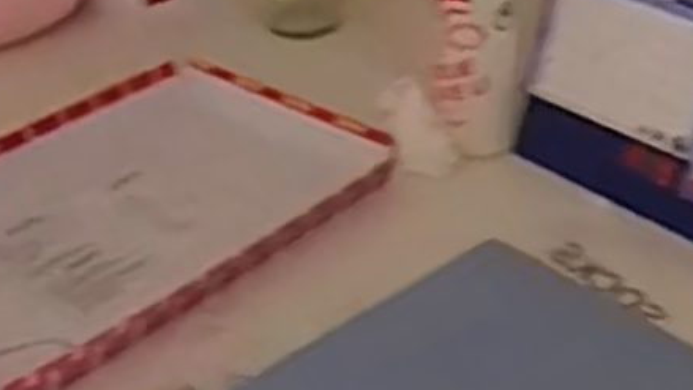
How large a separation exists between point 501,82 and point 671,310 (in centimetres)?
20.5

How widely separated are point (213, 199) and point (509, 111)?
22.0cm

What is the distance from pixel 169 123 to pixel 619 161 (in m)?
0.33

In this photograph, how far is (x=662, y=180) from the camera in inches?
31.66

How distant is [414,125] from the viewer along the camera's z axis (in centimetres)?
88.9

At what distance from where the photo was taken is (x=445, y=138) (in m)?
0.89

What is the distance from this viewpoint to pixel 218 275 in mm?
775

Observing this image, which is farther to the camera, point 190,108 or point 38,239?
point 190,108

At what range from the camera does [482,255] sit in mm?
768

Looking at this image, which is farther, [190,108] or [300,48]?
[300,48]

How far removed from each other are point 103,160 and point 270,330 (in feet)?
0.73

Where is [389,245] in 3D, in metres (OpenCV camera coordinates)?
(0.029, 0.034, 0.815)

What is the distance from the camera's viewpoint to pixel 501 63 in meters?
0.85

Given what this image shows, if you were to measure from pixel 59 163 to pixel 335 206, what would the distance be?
0.21 meters

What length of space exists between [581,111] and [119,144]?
336 millimetres

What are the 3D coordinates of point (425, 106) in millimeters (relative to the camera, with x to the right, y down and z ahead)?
(57, -64, 880)

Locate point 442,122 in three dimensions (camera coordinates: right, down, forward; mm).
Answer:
(70, -53, 882)

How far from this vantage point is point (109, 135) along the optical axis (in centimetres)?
91.7

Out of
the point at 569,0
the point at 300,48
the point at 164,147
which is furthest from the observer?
the point at 300,48

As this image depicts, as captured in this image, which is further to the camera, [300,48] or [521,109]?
[300,48]

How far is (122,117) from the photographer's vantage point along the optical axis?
930 millimetres

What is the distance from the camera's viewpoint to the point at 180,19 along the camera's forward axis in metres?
1.09

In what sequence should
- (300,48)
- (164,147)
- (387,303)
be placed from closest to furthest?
(387,303) → (164,147) → (300,48)
